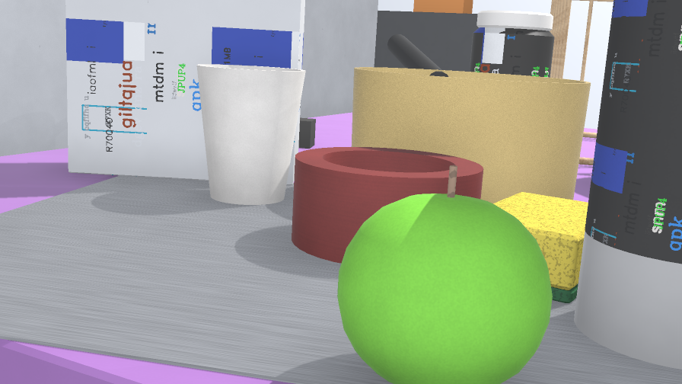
Which is nearest the camera out of the spot at pixel [294, 37] and the pot at [476, 120]? Reply in plain English.
Answer:
That would be the pot at [476, 120].
Work out which of the cup at [249, 129] and the spot at pixel [520, 42] is closer to the camera. Reply in plain English.
Answer:
That's the cup at [249, 129].
What is the depth value of the spot at pixel [601, 148]? Reply in plain English.
Answer:
Approximately 29.2 cm.
How far back from the spot at pixel [253, 123] is the spot at pixel [16, 30] along the optical axis? Reply in plain English.
Answer:
18.9 cm more distance.
